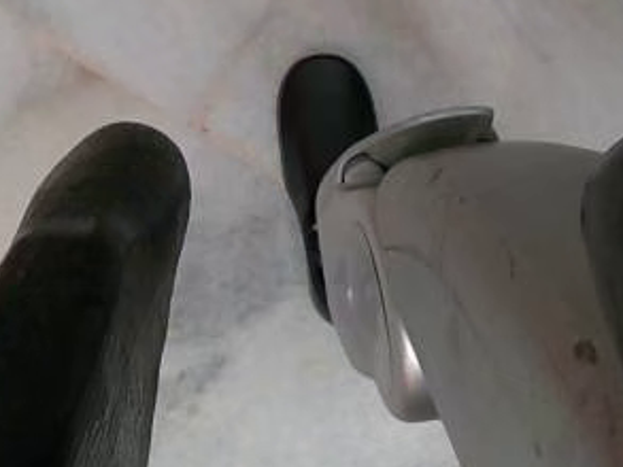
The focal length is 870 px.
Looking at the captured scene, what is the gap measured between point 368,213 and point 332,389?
1.153 feet

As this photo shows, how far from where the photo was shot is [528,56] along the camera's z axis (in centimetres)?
61.2

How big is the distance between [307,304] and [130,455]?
565 mm

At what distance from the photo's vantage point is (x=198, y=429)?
66.8cm

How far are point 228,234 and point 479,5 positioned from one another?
0.806ft

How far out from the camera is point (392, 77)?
24.20 inches

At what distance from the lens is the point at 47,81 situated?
0.611 meters

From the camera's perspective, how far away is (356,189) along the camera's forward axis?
358 millimetres

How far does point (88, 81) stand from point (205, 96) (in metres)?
0.084

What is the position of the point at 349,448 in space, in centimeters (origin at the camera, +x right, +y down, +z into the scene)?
(2.9, 16.0, 67.1)

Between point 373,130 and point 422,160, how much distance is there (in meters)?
0.303

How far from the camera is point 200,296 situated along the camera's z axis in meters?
0.646

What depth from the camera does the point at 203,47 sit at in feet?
1.995

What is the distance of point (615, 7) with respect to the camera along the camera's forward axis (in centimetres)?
60.5

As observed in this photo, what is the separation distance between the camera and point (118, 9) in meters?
0.601

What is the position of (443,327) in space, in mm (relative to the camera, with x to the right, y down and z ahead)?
(26, 19, 175)

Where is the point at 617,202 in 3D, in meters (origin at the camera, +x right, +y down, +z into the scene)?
(0.034, -0.003, 0.096)
